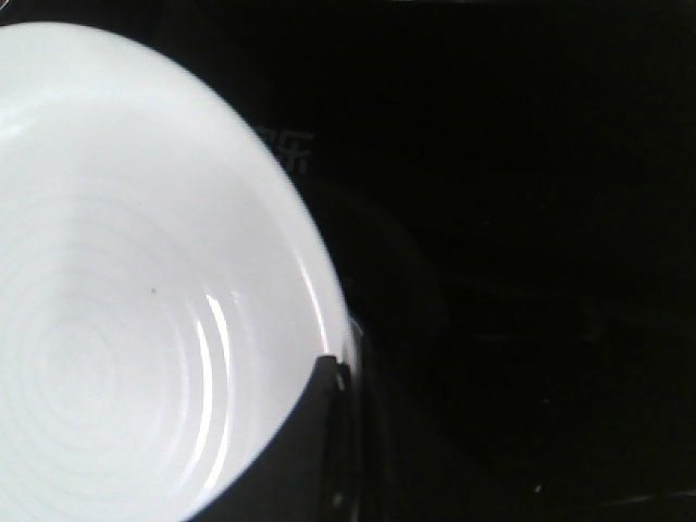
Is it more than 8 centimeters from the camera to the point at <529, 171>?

yes

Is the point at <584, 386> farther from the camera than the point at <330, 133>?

no

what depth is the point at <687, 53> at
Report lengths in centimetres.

15.6

